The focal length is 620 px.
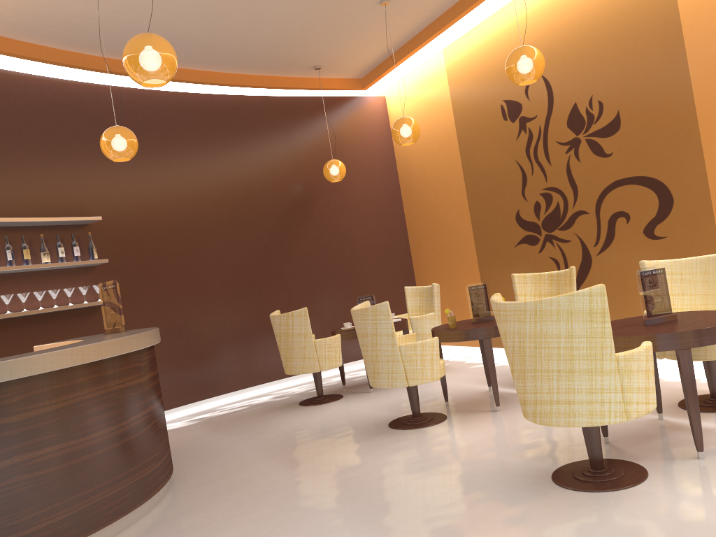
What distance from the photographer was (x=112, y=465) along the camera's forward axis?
3535 millimetres

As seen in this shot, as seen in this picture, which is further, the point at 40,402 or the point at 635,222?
the point at 635,222

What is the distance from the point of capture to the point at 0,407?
307 cm

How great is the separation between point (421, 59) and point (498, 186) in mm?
2084

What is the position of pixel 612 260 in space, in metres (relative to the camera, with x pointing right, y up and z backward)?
(2.43, 0.08, -5.90)

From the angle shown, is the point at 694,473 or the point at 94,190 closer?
the point at 694,473

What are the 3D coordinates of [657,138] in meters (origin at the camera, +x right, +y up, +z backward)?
(2.57, 1.11, -5.31)

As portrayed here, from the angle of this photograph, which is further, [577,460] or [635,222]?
[635,222]

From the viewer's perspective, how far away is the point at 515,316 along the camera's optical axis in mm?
3081

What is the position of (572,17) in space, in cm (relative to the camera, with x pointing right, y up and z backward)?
(205, 241, -593)

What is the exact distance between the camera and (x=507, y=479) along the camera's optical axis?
341 cm

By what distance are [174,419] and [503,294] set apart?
4.04 meters

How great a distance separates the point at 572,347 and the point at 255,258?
5.51 metres

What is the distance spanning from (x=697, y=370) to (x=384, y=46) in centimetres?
505

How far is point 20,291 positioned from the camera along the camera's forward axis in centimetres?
591

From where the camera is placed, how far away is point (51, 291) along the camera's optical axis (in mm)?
5992

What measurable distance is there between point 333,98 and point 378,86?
26.8 inches

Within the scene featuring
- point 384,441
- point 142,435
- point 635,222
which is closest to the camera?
point 142,435

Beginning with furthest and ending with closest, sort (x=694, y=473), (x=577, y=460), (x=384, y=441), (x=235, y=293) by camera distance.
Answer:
(x=235, y=293) → (x=384, y=441) → (x=577, y=460) → (x=694, y=473)

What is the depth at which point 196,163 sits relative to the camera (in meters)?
7.55

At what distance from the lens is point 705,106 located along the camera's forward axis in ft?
16.1

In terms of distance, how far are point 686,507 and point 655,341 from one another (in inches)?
34.5

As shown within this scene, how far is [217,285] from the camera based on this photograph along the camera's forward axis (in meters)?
7.55
